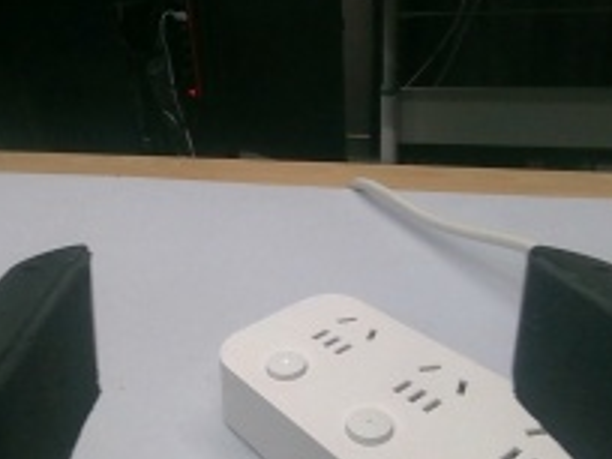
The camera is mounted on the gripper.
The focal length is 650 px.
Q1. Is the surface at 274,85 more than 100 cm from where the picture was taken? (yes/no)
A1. Yes

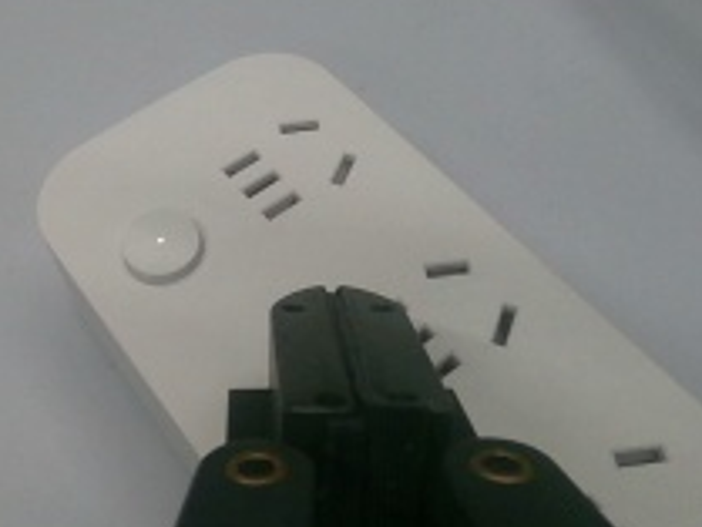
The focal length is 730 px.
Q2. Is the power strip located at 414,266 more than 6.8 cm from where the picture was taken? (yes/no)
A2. Yes

